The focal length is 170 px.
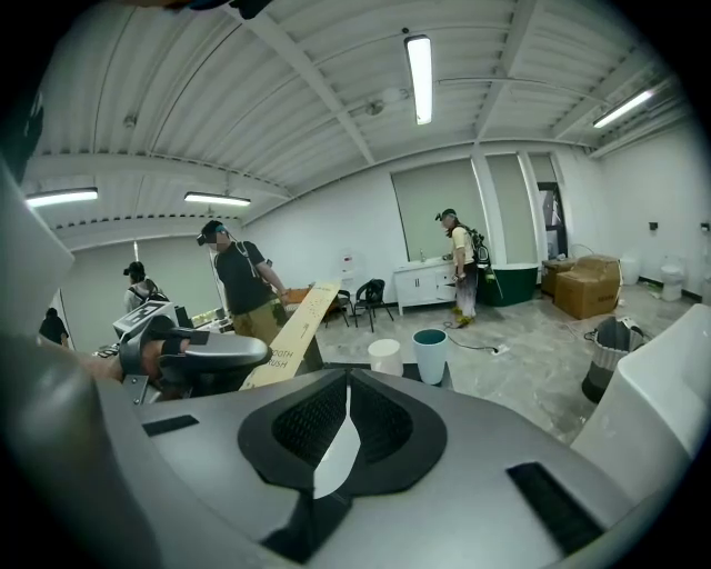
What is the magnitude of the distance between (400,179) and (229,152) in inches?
114.50

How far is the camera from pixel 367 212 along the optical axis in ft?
10.26

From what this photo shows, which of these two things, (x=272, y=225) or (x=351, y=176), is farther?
(x=272, y=225)

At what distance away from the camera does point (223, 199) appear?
2212mm

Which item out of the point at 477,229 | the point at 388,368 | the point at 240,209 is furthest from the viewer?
the point at 240,209

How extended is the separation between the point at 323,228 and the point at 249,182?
169.8 centimetres

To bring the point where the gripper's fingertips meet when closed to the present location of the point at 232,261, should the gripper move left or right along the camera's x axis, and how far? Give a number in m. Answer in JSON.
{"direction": "left", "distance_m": 0.926}

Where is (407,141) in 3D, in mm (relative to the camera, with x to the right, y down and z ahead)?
(947, -2535, 2332)

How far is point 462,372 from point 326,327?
7.633 feet

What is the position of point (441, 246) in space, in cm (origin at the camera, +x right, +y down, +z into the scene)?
(165.2, -75.9, 288.4)

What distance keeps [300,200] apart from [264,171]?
1.14 metres

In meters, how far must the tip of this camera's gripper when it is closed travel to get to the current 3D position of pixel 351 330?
2.64

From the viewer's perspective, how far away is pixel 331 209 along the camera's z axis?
332.9cm

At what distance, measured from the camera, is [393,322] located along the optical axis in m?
2.58

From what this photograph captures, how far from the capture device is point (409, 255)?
3121 mm

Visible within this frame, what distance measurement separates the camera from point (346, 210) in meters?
3.24

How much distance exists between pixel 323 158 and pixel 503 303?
3.77m

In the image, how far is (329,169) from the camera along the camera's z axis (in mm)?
2945

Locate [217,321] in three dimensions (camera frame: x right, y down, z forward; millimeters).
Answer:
(-3332, 857, 3451)

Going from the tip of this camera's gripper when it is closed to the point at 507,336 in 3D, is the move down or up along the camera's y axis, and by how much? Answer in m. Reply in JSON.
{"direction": "down", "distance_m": 0.488}

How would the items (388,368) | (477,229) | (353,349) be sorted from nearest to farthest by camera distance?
(388,368), (353,349), (477,229)

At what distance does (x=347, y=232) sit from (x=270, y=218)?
2172 millimetres

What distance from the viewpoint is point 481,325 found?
1.81 m

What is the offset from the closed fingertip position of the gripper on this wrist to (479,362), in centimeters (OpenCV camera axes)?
(116.4, 64.3, 114.8)

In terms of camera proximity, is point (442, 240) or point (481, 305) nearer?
point (481, 305)

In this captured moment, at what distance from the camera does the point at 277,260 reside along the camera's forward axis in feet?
13.23
